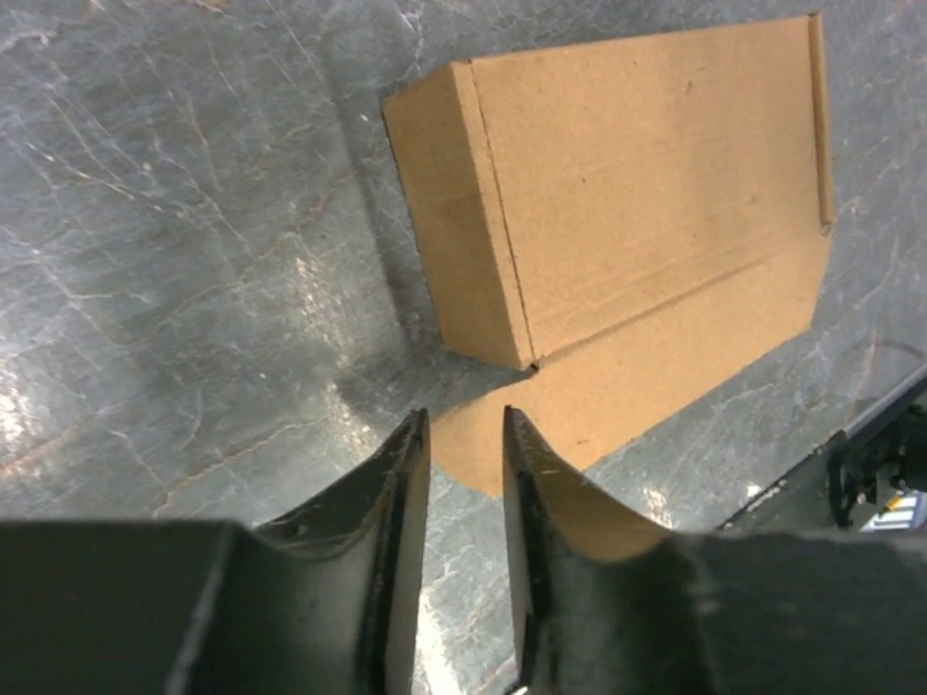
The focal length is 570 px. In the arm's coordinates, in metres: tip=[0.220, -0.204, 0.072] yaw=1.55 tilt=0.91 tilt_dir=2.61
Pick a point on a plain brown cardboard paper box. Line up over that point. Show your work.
Plain brown cardboard paper box: pixel (619, 199)
Going straight down, the gripper lands at: (369, 388)
Error right in the picture ≈ 0.067 m
Error up in the picture ≈ 0.064 m
Picture right, in the arm's axes = (cos(yaw), sin(yaw)) = (cos(1.55), sin(1.55)) = (0.021, 1.000)
Picture up, in the arm's axes = (-sin(yaw), cos(yaw)) = (-1.000, 0.021)
Move = error right × picture right + error up × picture up = 0.067 × (0.021, 1.000) + 0.064 × (-1.000, 0.021) = (-0.063, 0.068) m
Goal = tip + move = (0.220, -0.204) + (-0.063, 0.068) = (0.157, -0.136) m
Length of the move = √((-0.063)² + 0.068²) = 0.093 m
Lined up already (within 0.02 m)? 0.093 ≥ 0.02, so no
